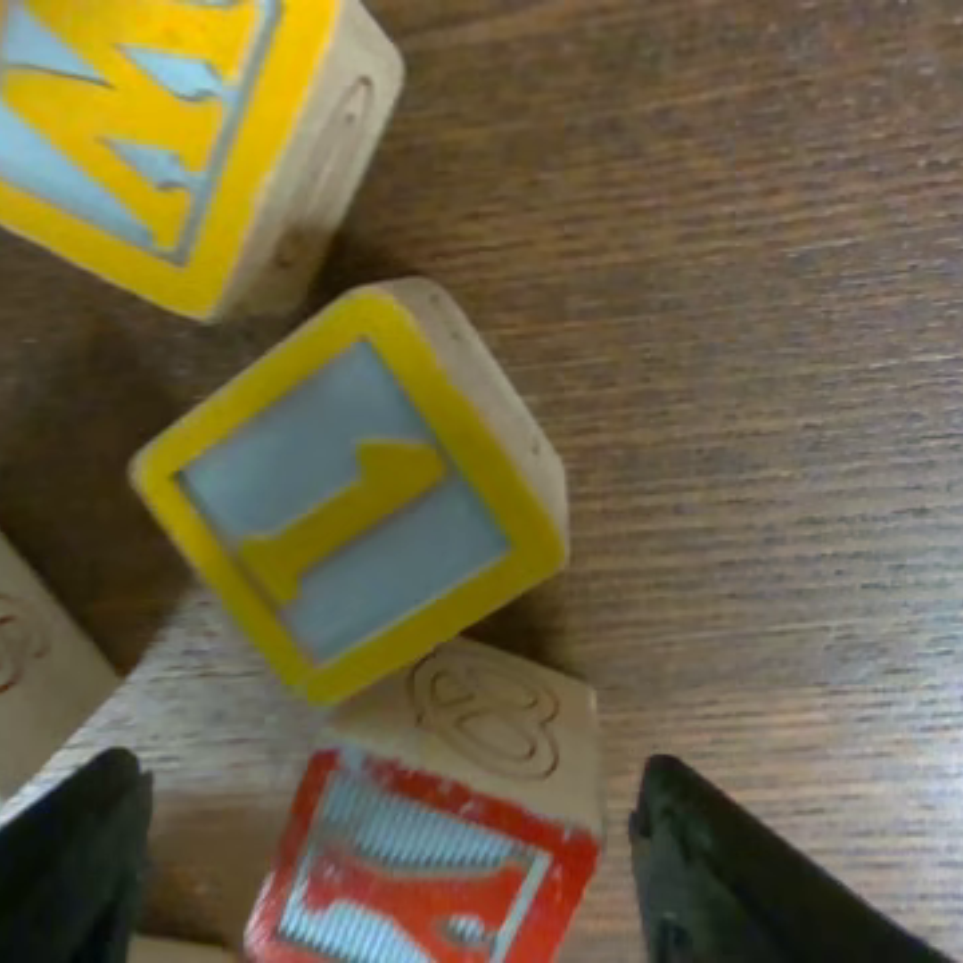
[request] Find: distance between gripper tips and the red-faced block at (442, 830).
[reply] Around 11 millimeters.
